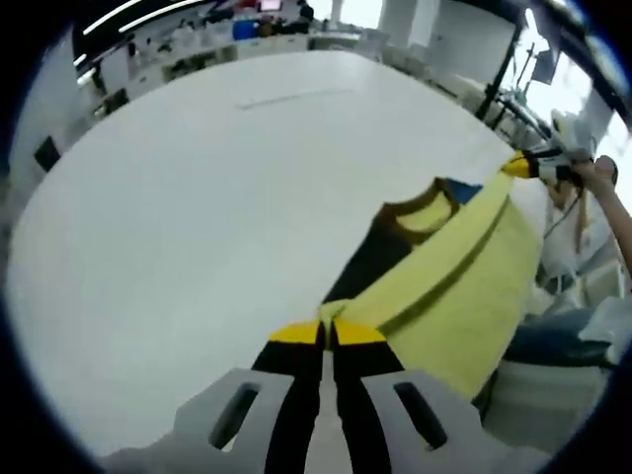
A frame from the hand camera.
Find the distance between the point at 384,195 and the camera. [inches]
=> approximately 9.7 in
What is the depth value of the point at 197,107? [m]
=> approximately 0.355 m
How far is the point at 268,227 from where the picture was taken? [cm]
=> approximately 20.5 cm
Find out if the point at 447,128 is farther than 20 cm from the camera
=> yes
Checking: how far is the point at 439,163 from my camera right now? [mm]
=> approximately 305 mm
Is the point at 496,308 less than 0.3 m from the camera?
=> yes
